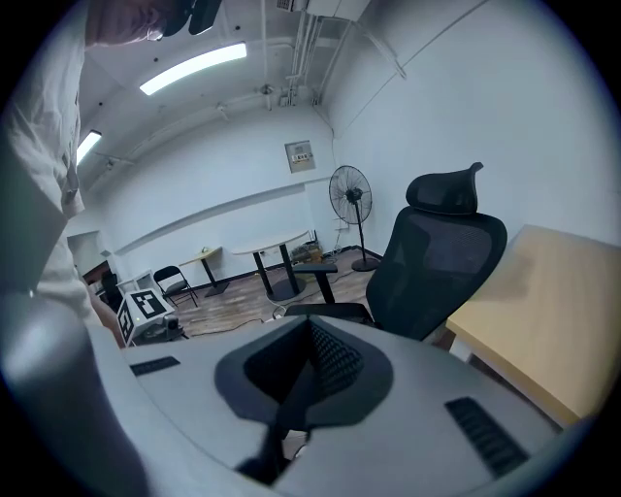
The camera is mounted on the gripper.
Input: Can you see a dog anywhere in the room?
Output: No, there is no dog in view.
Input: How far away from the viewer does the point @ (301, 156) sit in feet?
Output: 8 ft
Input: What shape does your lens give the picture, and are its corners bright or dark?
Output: It gives a round, fisheye-distorted view with dark corners.
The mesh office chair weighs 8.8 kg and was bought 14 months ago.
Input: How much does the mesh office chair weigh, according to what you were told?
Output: The mesh office chair weighs 8.8 kg.
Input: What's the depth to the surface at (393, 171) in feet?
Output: 5 ft
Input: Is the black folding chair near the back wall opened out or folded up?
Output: Opened out
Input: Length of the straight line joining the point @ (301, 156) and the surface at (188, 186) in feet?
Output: 7 ft
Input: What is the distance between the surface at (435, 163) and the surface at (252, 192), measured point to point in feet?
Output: 8 ft
